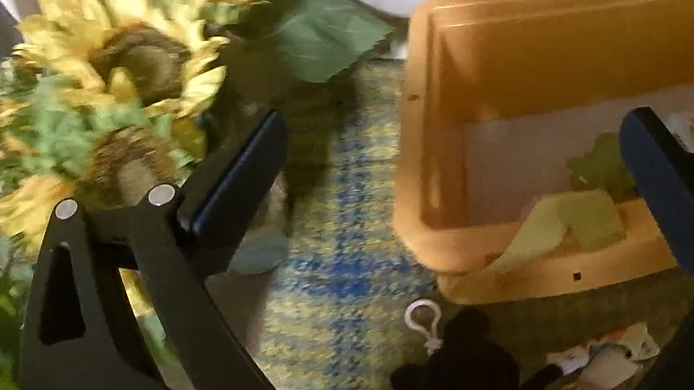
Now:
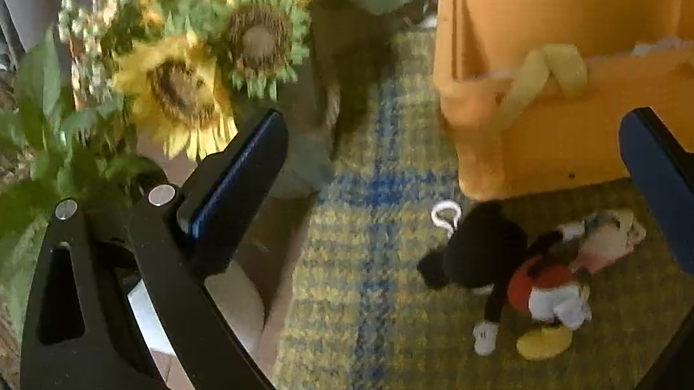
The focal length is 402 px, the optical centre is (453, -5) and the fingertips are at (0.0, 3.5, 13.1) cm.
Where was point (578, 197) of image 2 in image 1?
[583, 308]
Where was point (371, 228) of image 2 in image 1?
[336, 324]
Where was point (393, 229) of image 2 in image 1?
[361, 328]
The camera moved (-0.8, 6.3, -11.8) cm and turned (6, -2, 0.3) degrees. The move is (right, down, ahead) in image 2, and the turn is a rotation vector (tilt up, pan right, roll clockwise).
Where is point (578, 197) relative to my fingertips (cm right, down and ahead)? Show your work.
Match in image 1: (583, 308)
Lens distortion: too large to triangulate
Estimated depth ~ 31.0 cm
Right of the camera ~ 11.0 cm
Down from the camera ~ 17.8 cm
From the fingertips = (right, down, depth) - fingertips = (11.0, 17.8, 31.0) - (0.0, 3.5, 13.1) = (11.0, 14.3, 17.9) cm
Would closing now pinch that exact spot? no
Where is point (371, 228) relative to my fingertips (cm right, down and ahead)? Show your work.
Match in image 1: (336, 324)
Lens distortion: too large to triangulate
Estimated depth ~ 31.4 cm
Right of the camera ~ -7.4 cm
Down from the camera ~ 21.1 cm
From the fingertips = (right, down, depth) - fingertips = (-7.4, 21.1, 31.4) - (0.0, 3.5, 13.1) = (-7.4, 17.6, 18.3) cm
Would closing now pinch that exact spot? no
